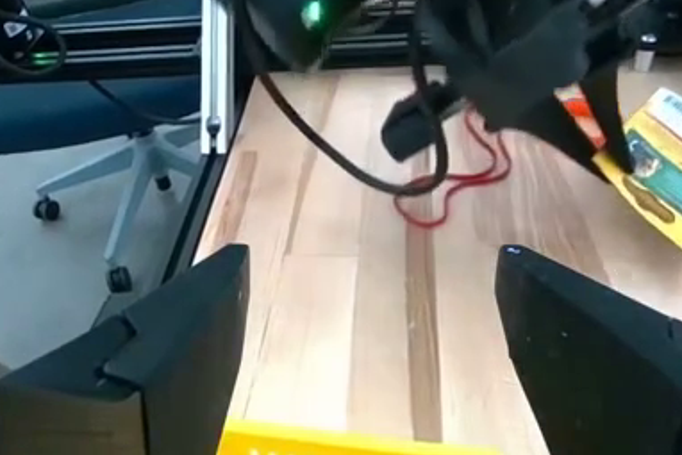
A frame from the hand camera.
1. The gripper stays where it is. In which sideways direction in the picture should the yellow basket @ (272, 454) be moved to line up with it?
right
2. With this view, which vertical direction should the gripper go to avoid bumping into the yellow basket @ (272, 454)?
up
